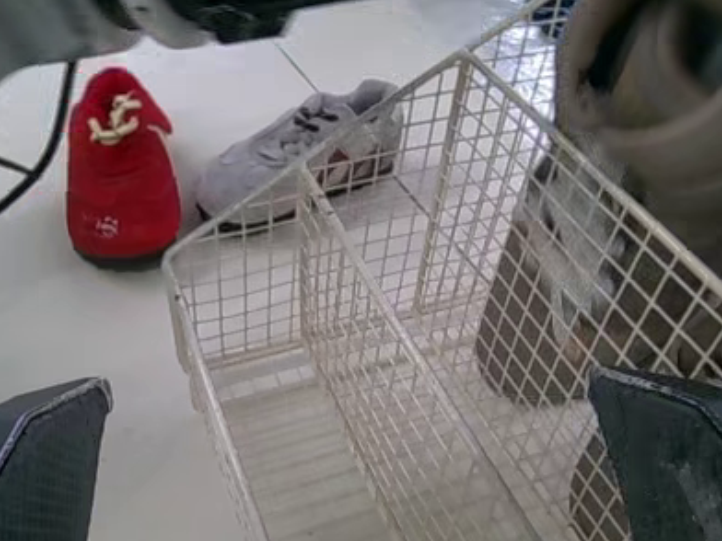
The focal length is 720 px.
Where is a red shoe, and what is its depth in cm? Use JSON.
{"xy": [122, 183], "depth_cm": 45.5}
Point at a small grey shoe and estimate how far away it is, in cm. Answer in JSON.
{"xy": [363, 155], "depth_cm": 49.4}
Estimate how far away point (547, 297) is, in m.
0.29
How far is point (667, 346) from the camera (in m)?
0.23
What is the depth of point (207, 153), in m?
0.54
